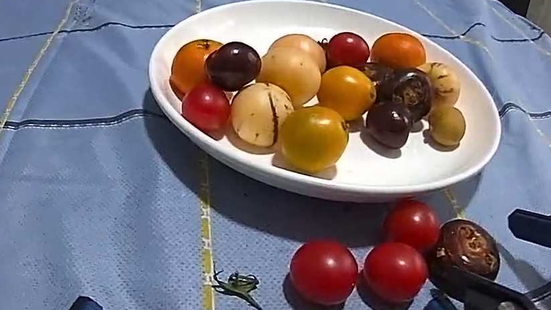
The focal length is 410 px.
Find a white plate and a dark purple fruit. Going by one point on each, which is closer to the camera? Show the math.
White plate: pixel (247, 18), depth ~ 35.3 cm
Dark purple fruit: pixel (232, 64), depth ~ 23.5 cm
Depths: 23.5 < 35.3
Answer: dark purple fruit
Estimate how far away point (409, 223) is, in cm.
20.1
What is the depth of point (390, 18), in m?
0.469
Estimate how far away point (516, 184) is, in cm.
26.7
